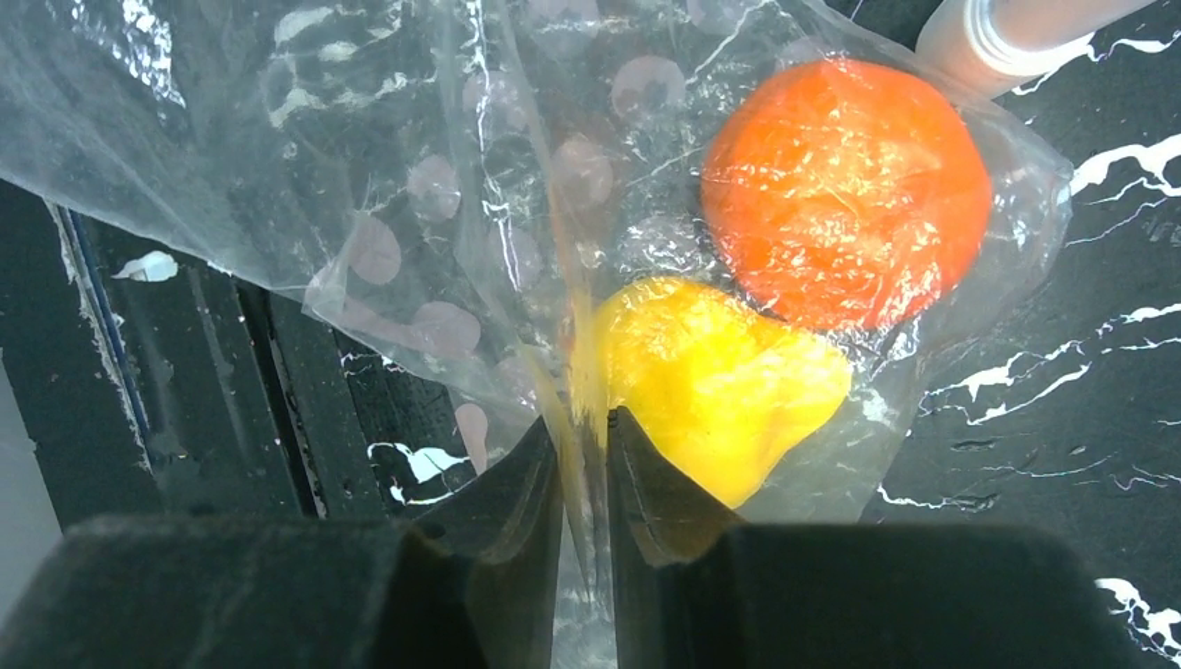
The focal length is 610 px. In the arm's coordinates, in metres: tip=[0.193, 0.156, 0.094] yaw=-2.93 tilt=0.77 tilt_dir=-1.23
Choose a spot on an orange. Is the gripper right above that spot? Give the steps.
Orange: pixel (847, 188)
Going straight down, the gripper lands at: (612, 367)
Gap right in the picture ≈ 0.070 m
Gap up in the picture ≈ 0.059 m
Picture right, in the arm's axes = (cos(yaw), sin(yaw)) = (cos(-2.93), sin(-2.93)) = (-0.978, -0.210)
Picture up, in the arm's axes = (-sin(yaw), cos(yaw)) = (0.210, -0.978)
Move = gap right × picture right + gap up × picture up = 0.070 × (-0.978, -0.210) + 0.059 × (0.210, -0.978) = (-0.056, -0.072) m
Target = tip + move = (0.193, 0.156) + (-0.056, -0.072) = (0.137, 0.084) m
Distance to move = √((-0.056)² + (-0.072)²) = 0.091 m
Lined up (within 0.02 m)? 0.091 ≥ 0.02, so no
